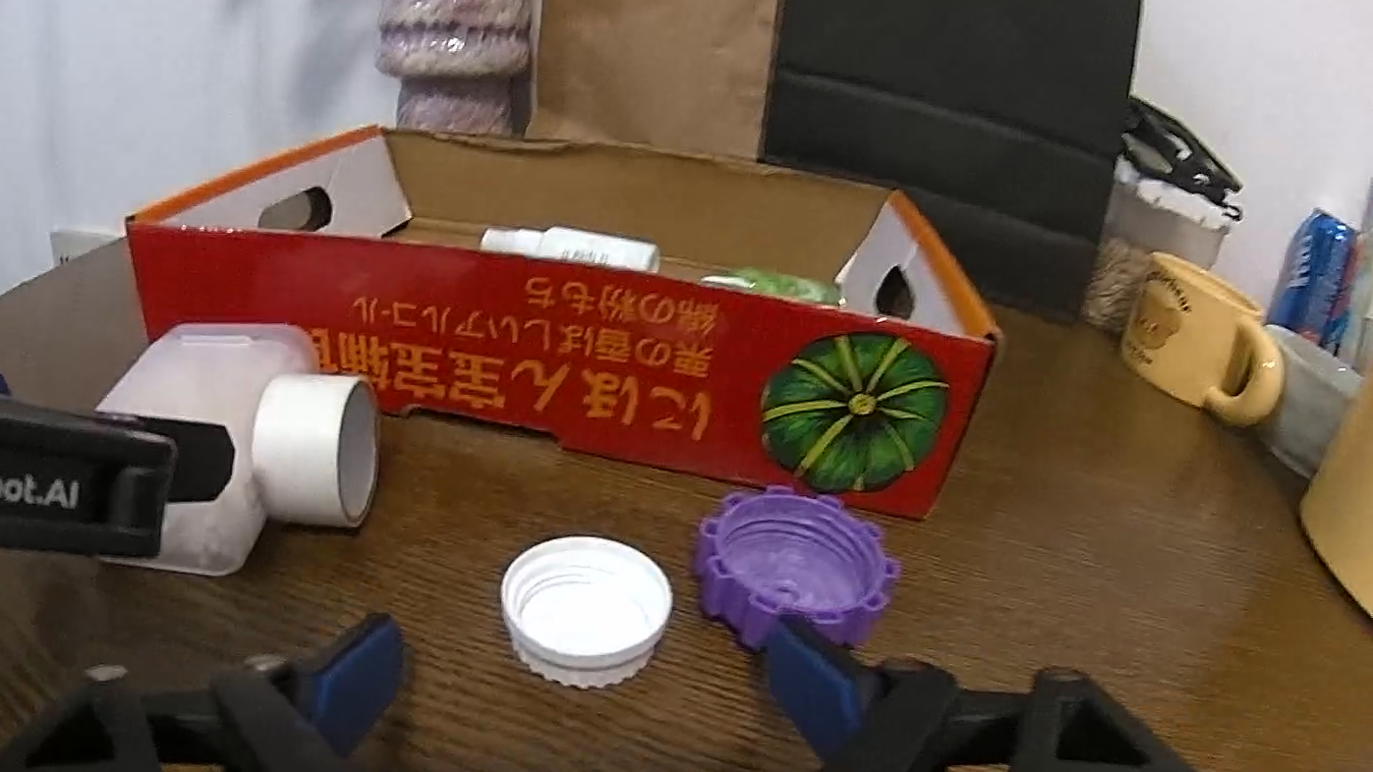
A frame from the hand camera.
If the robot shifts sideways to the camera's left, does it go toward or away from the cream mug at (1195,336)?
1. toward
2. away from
2.

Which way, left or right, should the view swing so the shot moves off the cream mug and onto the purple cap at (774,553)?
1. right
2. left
2.

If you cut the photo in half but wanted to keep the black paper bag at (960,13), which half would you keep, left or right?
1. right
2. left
1.

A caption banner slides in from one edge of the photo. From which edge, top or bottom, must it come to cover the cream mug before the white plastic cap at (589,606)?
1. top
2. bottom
1.

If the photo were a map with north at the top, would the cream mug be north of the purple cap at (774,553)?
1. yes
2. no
1.

